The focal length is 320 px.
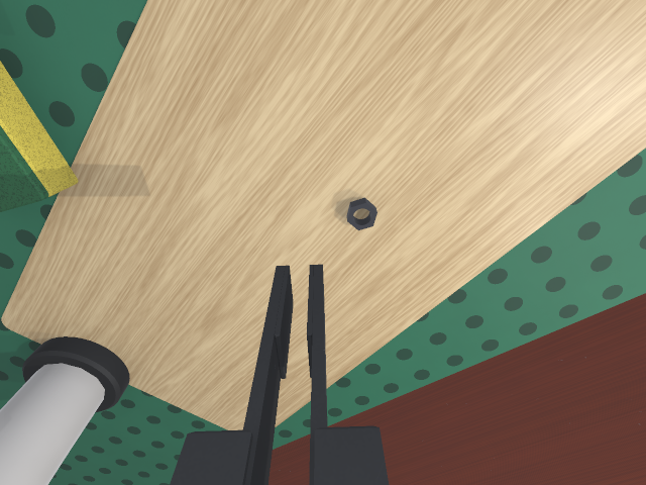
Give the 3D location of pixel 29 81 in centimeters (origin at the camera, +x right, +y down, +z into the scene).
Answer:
(-18.2, -10.0, 20.2)

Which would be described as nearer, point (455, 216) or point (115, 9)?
point (115, 9)

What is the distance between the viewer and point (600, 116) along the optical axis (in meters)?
0.205

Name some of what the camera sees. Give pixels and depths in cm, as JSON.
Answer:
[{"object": "nut", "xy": [365, 220], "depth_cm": 23.8}]

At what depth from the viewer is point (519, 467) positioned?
48.9 centimetres

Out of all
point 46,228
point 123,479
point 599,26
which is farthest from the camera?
point 123,479

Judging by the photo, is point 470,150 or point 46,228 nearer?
point 470,150

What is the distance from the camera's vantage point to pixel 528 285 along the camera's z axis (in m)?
0.271

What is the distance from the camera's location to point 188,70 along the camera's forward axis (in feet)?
0.643

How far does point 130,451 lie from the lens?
1.326ft

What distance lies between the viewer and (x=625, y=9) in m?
0.178

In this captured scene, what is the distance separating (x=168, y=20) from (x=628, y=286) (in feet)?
1.271

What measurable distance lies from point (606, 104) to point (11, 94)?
0.363m

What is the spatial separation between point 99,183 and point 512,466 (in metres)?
0.645

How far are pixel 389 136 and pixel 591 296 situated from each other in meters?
0.226

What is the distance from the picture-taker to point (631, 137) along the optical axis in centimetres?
21.1

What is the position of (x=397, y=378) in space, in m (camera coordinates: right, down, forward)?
(0.075, 0.138, 0.330)

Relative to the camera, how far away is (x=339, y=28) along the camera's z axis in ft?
0.605
